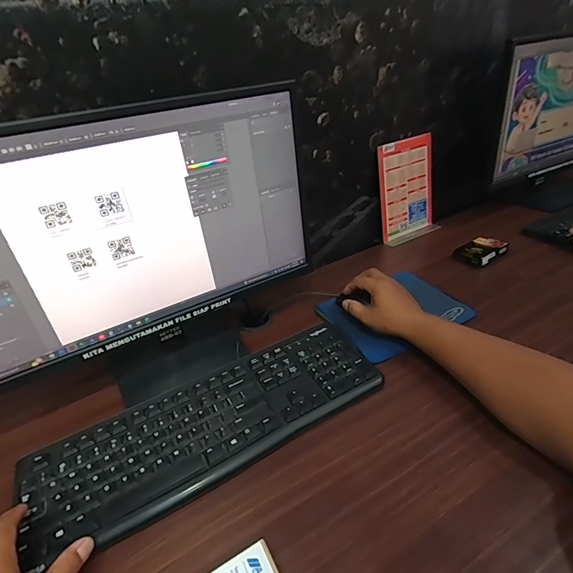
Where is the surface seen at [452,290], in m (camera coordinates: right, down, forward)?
(0.344, 0.009, 0.781)

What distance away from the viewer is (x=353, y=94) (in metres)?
0.690

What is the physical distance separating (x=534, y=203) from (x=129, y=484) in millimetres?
1145

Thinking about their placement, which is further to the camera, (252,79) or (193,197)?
(252,79)

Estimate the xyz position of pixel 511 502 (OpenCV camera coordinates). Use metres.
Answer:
(0.220, 0.211, 0.367)

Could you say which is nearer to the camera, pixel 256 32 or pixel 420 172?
pixel 256 32

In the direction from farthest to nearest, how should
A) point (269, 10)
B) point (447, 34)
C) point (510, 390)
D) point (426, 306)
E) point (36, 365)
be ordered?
point (447, 34), point (426, 306), point (269, 10), point (36, 365), point (510, 390)

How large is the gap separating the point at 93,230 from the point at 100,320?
12.1 cm

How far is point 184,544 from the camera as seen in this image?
1.194ft

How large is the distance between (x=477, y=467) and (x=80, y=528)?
16.13 inches

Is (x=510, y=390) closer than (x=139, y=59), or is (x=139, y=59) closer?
(x=510, y=390)

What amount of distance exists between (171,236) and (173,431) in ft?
0.813

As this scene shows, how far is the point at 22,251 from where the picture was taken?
42.0 centimetres

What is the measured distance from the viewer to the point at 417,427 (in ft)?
1.458

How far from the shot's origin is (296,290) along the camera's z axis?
0.701 meters

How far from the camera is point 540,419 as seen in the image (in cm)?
38.5

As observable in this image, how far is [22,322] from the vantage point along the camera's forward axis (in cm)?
44.6

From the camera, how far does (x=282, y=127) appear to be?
52.1 centimetres

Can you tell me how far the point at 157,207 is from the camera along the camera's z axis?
1.564 ft

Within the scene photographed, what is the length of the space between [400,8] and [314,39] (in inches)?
7.45

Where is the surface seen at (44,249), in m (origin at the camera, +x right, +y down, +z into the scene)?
(-0.277, -0.042, 0.430)

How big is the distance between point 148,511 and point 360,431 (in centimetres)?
24.4

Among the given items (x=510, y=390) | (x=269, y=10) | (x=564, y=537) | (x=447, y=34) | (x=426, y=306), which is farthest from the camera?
(x=447, y=34)
